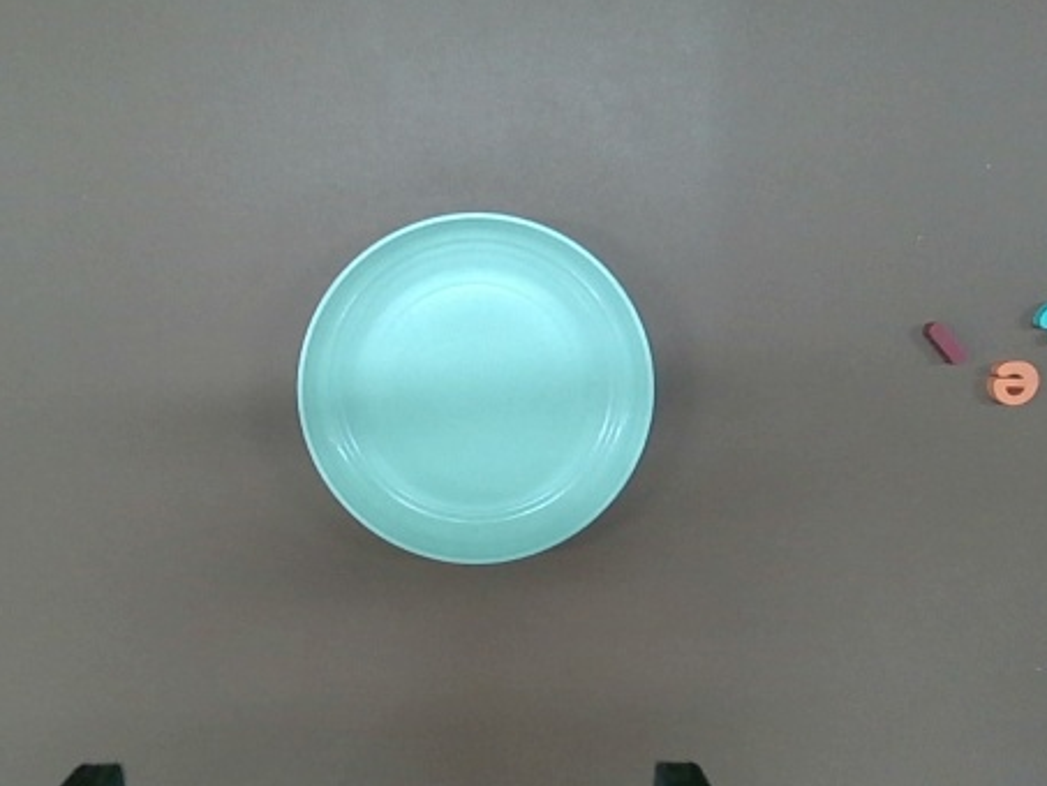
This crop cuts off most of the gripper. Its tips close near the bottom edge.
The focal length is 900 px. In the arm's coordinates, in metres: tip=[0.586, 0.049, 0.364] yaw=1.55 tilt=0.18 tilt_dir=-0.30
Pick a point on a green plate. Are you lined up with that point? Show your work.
Green plate: pixel (474, 371)
Going straight down, the gripper lands at: (461, 388)
Gap right in the image ≈ 0.008 m
Gap up in the image ≈ 0.010 m
Image right, in the arm's axes = (cos(yaw), sin(yaw)) = (cos(1.55), sin(1.55)) = (0.021, 1.000)
Image up, in the arm's axes = (-sin(yaw), cos(yaw)) = (-1.000, 0.021)
Move = gap right × image right + gap up × image up = 0.008 × (0.021, 1.000) + 0.010 × (-1.000, 0.021) = (-0.010, 0.008) m
Goal = tip + move = (0.586, 0.049) + (-0.010, 0.008) = (0.576, 0.057) m
Distance to move = √((-0.010)² + 0.008²) = 0.013 m
Lined up (within 0.02 m)? 0.013 < 0.02, so yes
